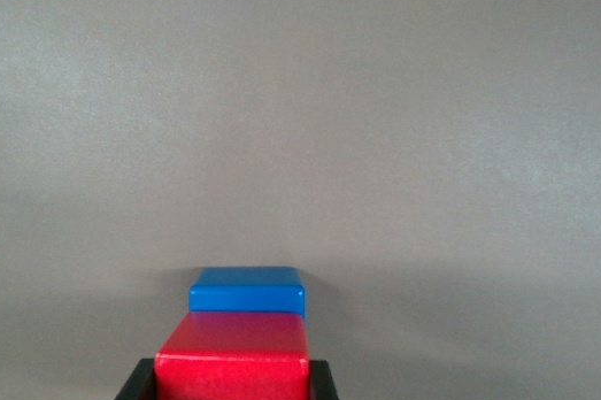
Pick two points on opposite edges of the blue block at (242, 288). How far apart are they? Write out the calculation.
Actual size ≈ 4.9 cm
Endpoints: (191, 286), (305, 292)
Size in pixels = sqrt((305 - 191)^2 + (292 - 286)^2) = 114 px
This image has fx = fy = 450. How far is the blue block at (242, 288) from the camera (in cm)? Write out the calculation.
Distance from the camera = focal length * actual size / size in pixels = 450 * 4.9 / 114 = 19.3 cm
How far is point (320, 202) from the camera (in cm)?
23.3
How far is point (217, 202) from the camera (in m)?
0.232
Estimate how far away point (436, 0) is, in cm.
22.4
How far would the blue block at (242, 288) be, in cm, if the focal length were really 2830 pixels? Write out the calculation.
Distance from the camera = focal length * actual size / size in pixels = 2830 * 4.9 / 114 = 121.6 cm
